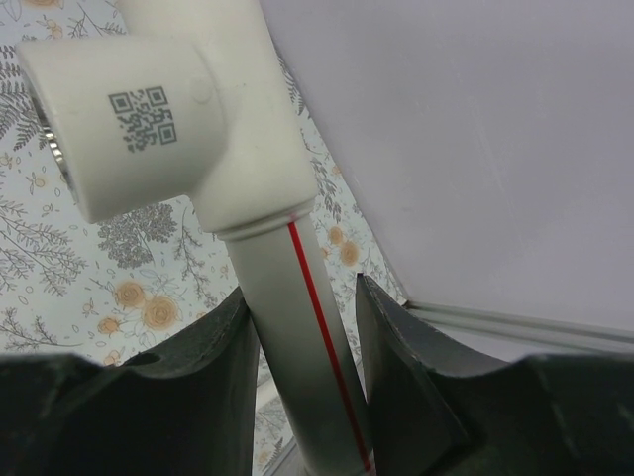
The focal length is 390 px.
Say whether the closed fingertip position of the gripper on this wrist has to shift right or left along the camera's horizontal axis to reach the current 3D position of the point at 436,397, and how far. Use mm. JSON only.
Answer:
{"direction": "right", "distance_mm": 19}

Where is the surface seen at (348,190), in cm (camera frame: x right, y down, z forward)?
(5.4, -7.9, 63.5)

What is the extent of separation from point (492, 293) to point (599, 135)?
28.4cm

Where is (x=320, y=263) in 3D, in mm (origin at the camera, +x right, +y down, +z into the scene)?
(1, 7, 110)

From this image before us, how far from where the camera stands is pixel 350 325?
63.1 centimetres

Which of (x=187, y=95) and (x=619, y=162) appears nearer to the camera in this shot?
(x=187, y=95)

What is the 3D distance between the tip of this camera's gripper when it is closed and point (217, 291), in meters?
0.374

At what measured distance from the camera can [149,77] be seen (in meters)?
0.076

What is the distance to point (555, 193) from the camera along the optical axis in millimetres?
433

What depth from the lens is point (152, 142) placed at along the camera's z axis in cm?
7.7

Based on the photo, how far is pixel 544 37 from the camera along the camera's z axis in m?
0.350

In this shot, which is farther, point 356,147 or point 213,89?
point 356,147

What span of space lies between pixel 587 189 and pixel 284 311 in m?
0.430

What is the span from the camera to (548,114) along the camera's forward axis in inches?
15.29

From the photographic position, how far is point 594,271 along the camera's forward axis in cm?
45.8

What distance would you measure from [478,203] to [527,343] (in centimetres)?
22.5

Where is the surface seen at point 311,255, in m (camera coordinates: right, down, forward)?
(-0.001, 0.004, 0.106)

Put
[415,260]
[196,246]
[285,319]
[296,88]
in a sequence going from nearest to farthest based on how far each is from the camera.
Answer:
[285,319]
[196,246]
[296,88]
[415,260]

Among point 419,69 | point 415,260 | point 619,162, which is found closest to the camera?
point 619,162

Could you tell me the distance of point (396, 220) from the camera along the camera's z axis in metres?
0.629

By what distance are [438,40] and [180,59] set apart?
1.345 ft

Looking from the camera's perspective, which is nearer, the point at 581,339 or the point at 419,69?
the point at 419,69

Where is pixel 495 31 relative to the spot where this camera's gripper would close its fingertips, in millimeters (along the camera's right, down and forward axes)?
(177, -219, 223)

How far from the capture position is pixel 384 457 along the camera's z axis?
0.093 m

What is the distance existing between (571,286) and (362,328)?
482 millimetres

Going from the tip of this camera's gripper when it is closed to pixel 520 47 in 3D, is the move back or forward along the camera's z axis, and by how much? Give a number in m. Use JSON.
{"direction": "forward", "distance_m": 0.218}

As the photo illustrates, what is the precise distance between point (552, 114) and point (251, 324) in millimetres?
404
